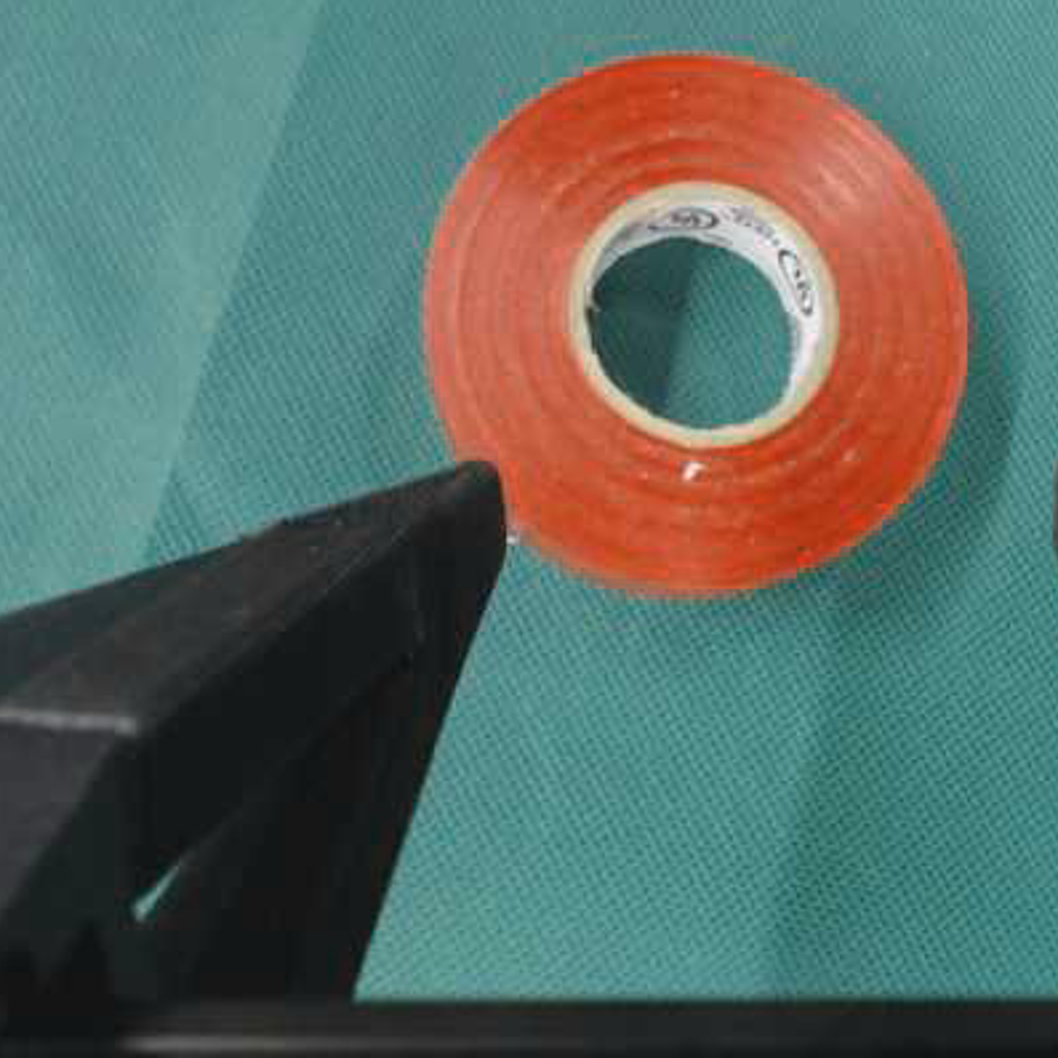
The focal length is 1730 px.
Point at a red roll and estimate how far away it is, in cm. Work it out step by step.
Location: (734, 153)
Edges: (427, 325), (966, 325)
Span in pixels = 966 − 427 = 539 px
Actual span ≈ 7.3 cm
Distance = focal length × actual span ÷ span in pixels = 1730 × 7.3 ÷ 539 = 23.4 cm
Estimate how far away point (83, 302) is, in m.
0.234
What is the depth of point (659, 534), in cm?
22.5
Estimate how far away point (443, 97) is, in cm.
24.9
